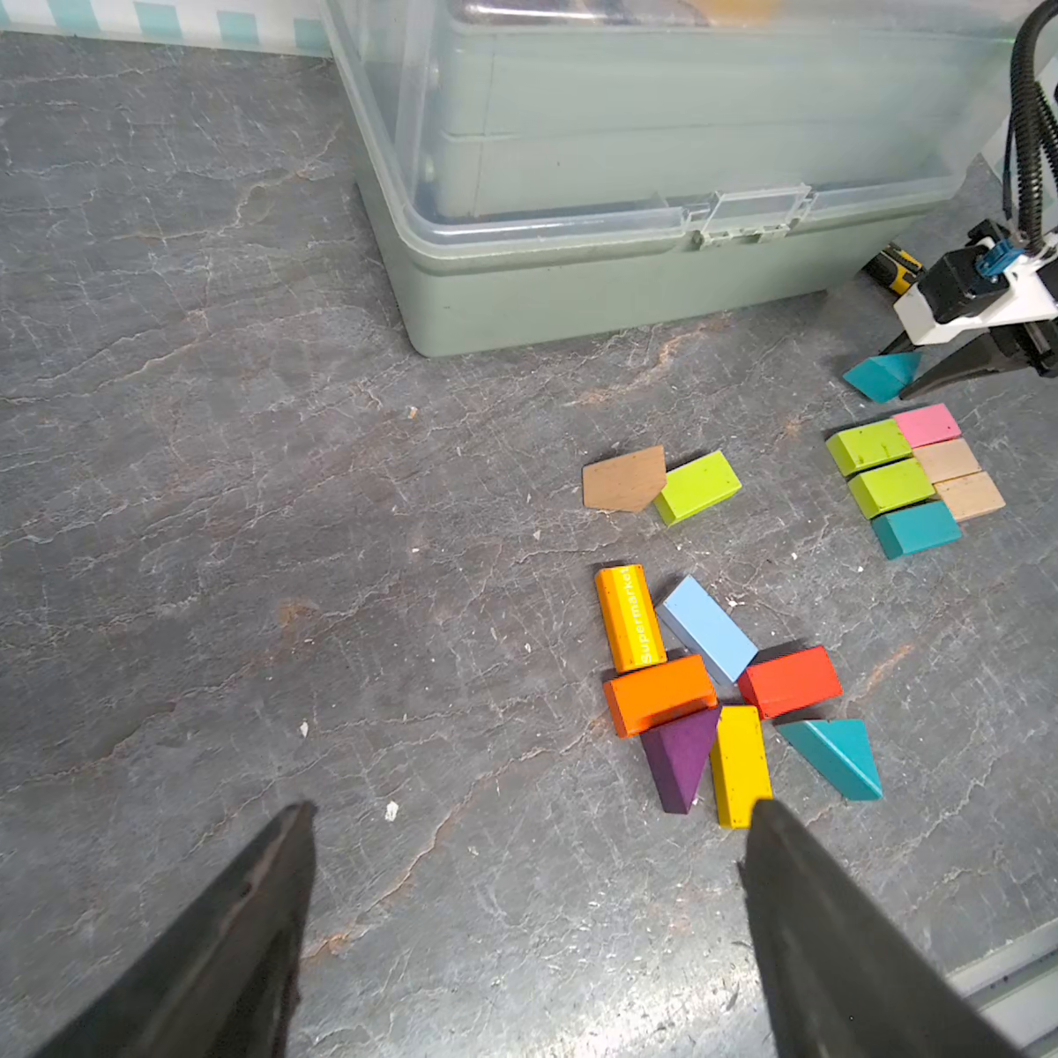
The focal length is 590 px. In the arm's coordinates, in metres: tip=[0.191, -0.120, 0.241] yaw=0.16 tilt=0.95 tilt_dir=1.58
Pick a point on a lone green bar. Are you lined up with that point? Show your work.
Lone green bar: pixel (700, 484)
Where the gripper would land if lowered vertically: (432, 833)
Offset right in the picture ≈ 0.164 m
Offset up in the picture ≈ 0.196 m
Picture right, in the arm's axes = (cos(yaw), sin(yaw)) = (cos(0.16), sin(0.16)) = (0.987, 0.159)
Picture up, in the arm's axes = (-sin(yaw), cos(yaw)) = (-0.159, 0.987)
Move = offset right * picture right + offset up * picture up = 0.164 * (0.987, 0.159) + 0.196 * (-0.159, 0.987) = (0.131, 0.220) m
Goal = tip + move = (0.191, -0.120) + (0.131, 0.220) = (0.322, 0.100) m
Length of the move = sqrt(0.131^2 + 0.220^2) = 0.256 m
Lined up (within 0.02 m)? 0.256 >= 0.02, so no
